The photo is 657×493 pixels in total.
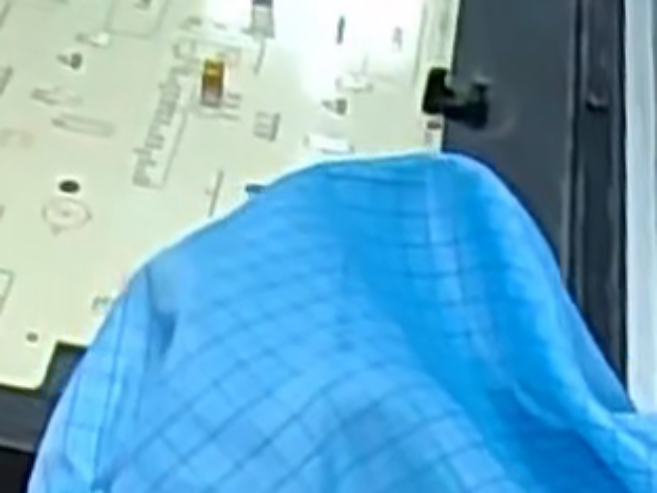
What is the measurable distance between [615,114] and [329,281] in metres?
0.24

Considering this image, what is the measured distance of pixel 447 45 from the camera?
0.54 meters

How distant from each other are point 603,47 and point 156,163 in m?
0.15

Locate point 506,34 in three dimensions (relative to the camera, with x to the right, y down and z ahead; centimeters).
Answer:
(5.7, -6.8, 54.8)

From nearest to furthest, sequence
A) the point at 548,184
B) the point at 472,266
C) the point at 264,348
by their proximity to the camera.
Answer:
the point at 264,348
the point at 472,266
the point at 548,184

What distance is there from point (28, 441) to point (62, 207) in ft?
0.30

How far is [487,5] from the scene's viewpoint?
56.3 centimetres

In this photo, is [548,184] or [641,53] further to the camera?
[641,53]

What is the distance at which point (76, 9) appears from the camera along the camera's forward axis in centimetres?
52.0

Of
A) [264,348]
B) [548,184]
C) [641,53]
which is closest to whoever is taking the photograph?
[264,348]

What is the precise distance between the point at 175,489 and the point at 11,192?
246 millimetres

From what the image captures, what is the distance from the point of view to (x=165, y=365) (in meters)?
0.26

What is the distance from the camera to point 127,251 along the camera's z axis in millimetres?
441

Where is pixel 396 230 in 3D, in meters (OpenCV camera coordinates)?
(0.012, -0.003, 0.293)

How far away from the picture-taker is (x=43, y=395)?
1.312ft

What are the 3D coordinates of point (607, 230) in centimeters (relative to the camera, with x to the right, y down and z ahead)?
(7.6, -0.4, 46.6)

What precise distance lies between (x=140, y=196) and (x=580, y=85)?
13.9cm

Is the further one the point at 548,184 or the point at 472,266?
the point at 548,184

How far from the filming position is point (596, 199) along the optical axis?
0.47m

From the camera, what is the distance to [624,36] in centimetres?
55.0

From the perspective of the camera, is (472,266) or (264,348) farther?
(472,266)

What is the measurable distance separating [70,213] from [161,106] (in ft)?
0.18

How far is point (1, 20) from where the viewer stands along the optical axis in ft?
1.67
